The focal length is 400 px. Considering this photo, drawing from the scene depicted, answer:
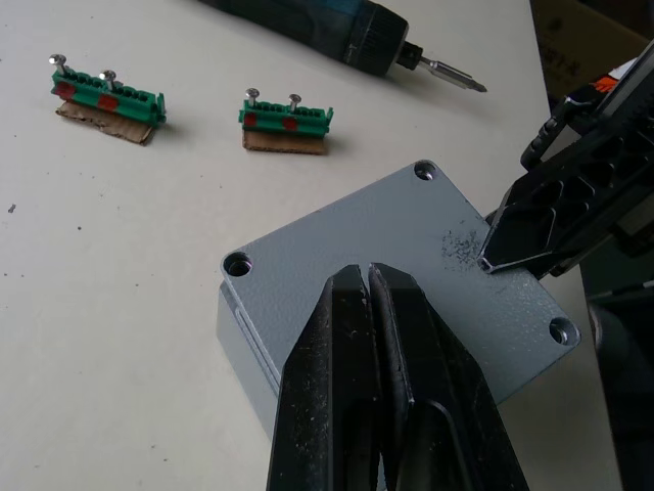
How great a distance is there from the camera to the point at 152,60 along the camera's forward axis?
221 mm

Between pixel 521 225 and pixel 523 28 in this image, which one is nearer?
pixel 521 225

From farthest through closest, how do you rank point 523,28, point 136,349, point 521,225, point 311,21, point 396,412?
1. point 523,28
2. point 311,21
3. point 136,349
4. point 521,225
5. point 396,412

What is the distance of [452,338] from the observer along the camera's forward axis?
0.235 ft

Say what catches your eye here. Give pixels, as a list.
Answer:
- lid (409, 268)

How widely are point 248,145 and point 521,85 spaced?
24.2 centimetres

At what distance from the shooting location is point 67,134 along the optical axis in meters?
0.184

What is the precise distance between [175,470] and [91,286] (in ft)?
0.243

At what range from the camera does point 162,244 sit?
0.172 meters

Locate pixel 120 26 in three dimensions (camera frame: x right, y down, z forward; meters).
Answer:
(-0.117, -0.123, 0.227)

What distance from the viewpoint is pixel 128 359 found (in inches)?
5.73

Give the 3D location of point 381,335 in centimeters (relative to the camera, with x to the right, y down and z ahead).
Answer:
(1.0, 1.7, 7.5)

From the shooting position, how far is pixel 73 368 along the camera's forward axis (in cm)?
13.9

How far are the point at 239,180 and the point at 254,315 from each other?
10.6 cm

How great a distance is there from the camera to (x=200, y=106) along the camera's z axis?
0.707 ft

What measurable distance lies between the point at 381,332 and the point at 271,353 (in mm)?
41

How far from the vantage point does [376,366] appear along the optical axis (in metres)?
0.064

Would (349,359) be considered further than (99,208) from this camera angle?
No
